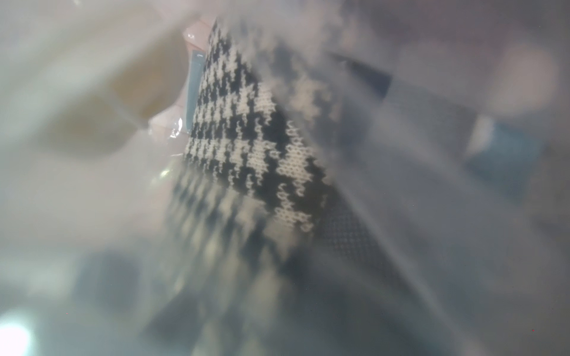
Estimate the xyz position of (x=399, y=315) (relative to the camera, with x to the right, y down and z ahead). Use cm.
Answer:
(5.9, 6.1, 9.3)

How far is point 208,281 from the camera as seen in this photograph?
18.8cm

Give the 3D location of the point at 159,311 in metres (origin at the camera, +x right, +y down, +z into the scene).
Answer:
(-0.142, 0.159, 0.248)

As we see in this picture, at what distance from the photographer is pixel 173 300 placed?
26.1cm

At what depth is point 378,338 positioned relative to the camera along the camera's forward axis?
68 mm

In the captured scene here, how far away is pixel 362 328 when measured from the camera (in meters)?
0.083

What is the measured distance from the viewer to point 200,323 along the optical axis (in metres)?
0.199

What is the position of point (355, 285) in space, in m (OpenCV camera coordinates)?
(0.047, 0.060, 0.116)

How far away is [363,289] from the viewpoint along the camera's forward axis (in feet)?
0.372

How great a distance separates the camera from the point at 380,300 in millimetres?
134

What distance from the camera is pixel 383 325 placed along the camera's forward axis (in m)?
0.066

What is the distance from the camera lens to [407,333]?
0.086 metres
